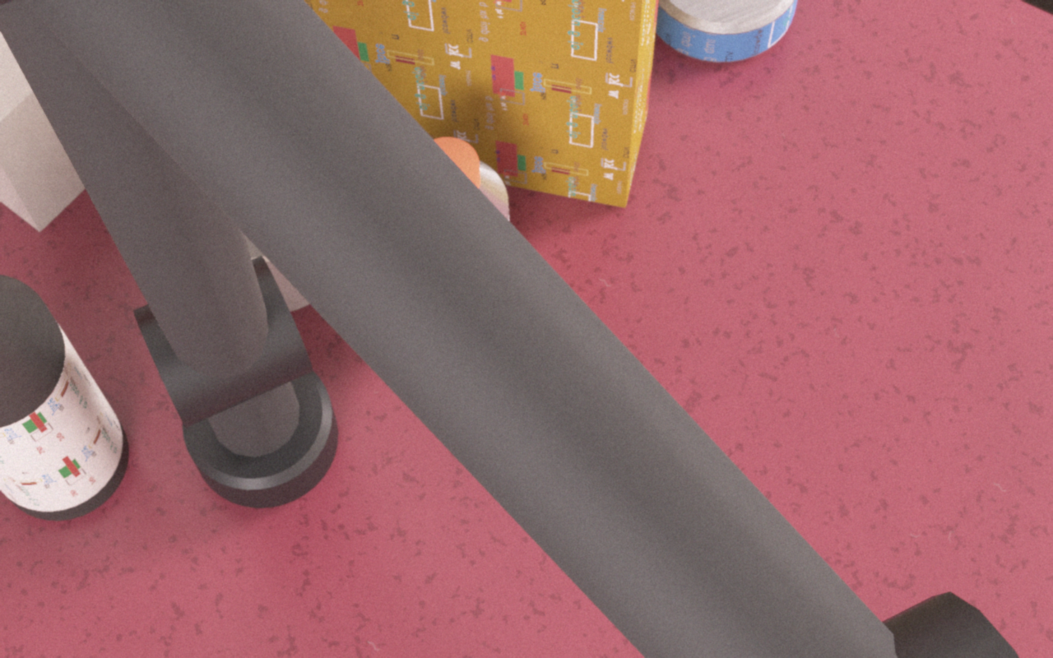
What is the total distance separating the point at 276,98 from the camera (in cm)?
32.3

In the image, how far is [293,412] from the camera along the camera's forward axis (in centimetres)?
78.1

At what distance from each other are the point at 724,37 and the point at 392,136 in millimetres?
589

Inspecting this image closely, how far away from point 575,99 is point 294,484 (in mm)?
226

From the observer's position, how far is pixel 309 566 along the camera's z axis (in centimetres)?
80.2

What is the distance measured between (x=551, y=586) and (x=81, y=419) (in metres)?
0.231

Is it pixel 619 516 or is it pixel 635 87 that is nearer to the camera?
pixel 619 516

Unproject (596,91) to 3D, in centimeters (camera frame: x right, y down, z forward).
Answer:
(3.3, -11.2, 78.8)

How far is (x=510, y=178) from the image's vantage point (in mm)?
881

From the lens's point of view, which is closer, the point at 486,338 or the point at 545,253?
the point at 486,338

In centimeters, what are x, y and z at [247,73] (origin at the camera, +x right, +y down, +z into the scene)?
(-5.4, -4.9, 32.2)

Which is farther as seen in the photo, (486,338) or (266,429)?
(266,429)

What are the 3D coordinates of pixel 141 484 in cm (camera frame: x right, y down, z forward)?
(-18.8, 7.6, 82.1)

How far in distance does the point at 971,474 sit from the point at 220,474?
1.188ft

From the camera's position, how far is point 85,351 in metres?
0.851

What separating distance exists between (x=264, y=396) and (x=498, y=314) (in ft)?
1.392

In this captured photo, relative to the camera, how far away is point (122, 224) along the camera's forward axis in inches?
19.97

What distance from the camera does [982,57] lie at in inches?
36.17

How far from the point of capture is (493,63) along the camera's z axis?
0.786 metres

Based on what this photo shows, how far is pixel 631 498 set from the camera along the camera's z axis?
331mm

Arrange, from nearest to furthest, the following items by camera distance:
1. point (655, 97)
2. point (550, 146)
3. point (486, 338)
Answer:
point (486, 338) → point (550, 146) → point (655, 97)

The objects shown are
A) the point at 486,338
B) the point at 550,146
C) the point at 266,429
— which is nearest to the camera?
the point at 486,338

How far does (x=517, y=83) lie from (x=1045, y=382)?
30.2cm
